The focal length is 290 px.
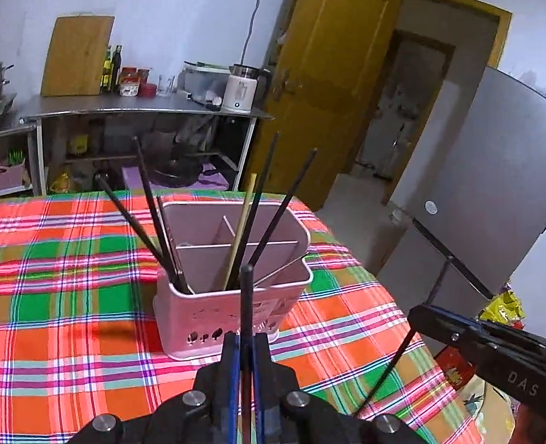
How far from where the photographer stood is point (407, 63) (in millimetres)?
3021

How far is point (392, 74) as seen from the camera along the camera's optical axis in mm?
3112

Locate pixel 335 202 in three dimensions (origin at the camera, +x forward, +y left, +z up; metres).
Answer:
(2.674, -0.584, 0.189)

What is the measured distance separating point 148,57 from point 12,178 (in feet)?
3.045

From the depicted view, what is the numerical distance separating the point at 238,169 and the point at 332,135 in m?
0.777

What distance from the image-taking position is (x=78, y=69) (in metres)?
1.063

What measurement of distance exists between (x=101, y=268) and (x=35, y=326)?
0.123m

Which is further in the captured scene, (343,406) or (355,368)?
(355,368)

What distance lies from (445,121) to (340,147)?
135.1 cm

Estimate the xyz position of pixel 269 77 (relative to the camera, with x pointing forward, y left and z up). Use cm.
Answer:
(131.4, 0.4, 72.4)

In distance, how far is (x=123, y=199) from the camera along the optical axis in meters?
0.505

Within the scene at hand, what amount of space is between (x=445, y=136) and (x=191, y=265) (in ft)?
9.709

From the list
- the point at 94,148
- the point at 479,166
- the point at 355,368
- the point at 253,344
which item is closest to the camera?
the point at 253,344

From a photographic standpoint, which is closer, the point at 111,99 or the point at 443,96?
the point at 111,99

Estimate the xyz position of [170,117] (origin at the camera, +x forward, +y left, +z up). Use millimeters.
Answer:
(1486, 553, 602)

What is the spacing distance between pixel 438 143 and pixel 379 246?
1324 mm

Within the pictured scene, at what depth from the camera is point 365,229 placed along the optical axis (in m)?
2.431

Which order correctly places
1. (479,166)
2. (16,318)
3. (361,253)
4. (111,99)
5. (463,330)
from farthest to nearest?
1. (361,253)
2. (111,99)
3. (479,166)
4. (16,318)
5. (463,330)

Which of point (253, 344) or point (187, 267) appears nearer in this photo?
point (253, 344)

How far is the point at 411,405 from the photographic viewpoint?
305 mm

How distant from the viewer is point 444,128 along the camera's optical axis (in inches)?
95.30

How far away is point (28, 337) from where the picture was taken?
0.217 metres

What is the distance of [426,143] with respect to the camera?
2.629 meters
